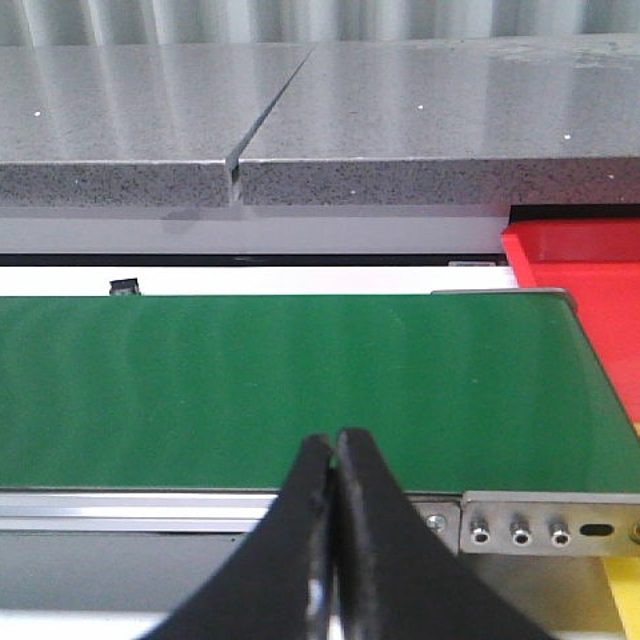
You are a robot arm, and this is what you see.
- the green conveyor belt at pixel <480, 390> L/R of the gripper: right
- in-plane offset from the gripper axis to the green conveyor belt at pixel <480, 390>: right 6 centimetres, down 7 centimetres
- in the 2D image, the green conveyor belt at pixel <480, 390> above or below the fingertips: above
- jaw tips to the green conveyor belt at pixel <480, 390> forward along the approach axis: 17 centimetres
